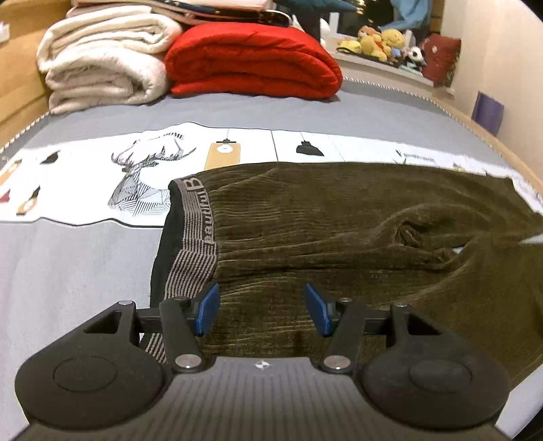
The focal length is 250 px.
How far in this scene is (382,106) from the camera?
0.84m

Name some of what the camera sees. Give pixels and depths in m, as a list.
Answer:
- white printed mat (102,176): 0.382 m
- red quilt (251,61): 0.658 m
- folded cream blanket (102,58): 0.549 m
- striped grey waistband (195,237): 0.260 m
- grey bed (68,271): 0.236 m

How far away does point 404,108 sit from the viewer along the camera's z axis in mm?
887

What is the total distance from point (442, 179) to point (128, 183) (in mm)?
609

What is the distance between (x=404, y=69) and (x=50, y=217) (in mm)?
1793

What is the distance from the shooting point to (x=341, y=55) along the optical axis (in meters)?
1.06

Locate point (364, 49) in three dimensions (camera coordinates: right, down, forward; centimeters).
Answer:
(62.4, -111.3, 119.4)

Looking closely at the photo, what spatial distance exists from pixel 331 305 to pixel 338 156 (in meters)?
0.44

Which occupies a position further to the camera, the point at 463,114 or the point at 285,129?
the point at 463,114

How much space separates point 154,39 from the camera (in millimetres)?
599

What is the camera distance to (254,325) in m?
0.20

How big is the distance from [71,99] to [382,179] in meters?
1.04

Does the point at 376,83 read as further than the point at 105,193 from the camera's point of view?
Yes

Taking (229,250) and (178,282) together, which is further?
(229,250)

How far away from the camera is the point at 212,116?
595 millimetres

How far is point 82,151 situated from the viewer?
1.482ft

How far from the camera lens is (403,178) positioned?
41.0cm

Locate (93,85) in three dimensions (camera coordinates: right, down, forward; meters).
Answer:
(-0.601, -0.499, 0.634)
